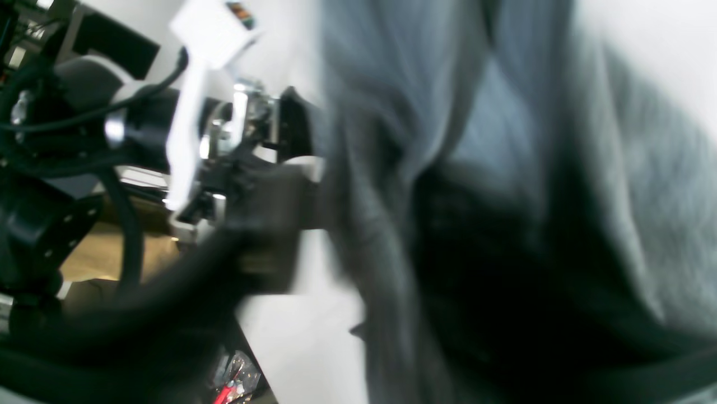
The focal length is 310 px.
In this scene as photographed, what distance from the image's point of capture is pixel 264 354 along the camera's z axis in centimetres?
28.1
